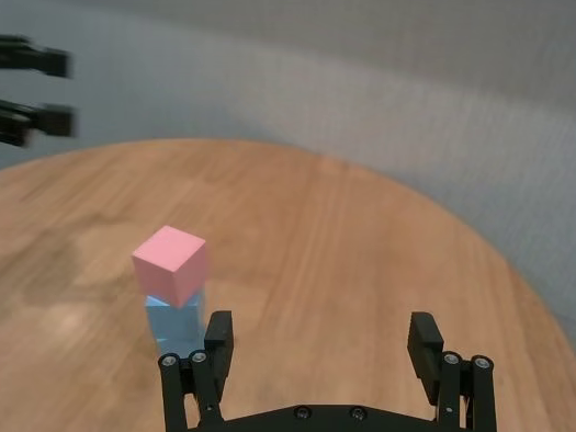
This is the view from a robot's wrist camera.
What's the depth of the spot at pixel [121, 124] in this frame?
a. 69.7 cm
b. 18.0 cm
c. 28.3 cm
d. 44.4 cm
a.

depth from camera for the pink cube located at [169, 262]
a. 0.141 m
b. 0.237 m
b.

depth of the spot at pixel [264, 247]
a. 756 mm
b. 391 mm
b.

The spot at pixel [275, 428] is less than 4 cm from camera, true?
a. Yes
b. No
b.

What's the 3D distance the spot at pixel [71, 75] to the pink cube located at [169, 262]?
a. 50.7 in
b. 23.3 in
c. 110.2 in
b.

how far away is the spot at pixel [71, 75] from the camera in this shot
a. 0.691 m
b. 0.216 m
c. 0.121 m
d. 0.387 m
a.

